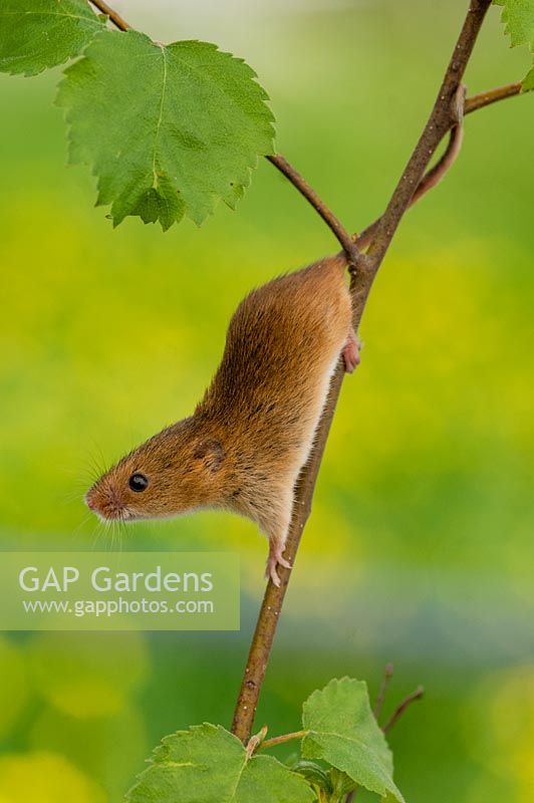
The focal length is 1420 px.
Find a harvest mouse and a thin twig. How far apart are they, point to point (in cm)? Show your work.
Harvest mouse: at (248, 412), depth: about 22.9 cm
Thin twig: at (383, 690), depth: about 23.0 cm
Offset in the image plane: about 5.0 cm
Depth offset = 23.0 - 22.9 = 0.1 cm
Distance = sqrt(offset in the image plane^2 + depth offset^2) = sqrt(5.0^2 + 0.1^2) = 5.0 cm
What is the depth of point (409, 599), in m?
0.303
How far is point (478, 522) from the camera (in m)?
0.308
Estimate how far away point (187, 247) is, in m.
0.295
